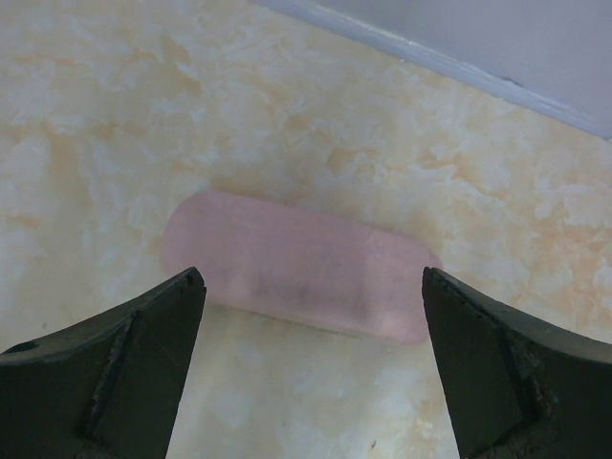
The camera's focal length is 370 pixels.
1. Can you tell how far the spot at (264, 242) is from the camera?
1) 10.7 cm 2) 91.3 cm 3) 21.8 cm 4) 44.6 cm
3) 21.8 cm
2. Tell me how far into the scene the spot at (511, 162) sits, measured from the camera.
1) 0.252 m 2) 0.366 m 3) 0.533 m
1) 0.252 m
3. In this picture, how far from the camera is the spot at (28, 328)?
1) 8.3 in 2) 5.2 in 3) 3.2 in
1) 8.3 in
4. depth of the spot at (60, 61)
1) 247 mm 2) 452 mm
1) 247 mm
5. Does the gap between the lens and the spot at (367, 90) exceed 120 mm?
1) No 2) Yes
2) Yes
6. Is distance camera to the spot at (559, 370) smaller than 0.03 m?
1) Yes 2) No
2) No
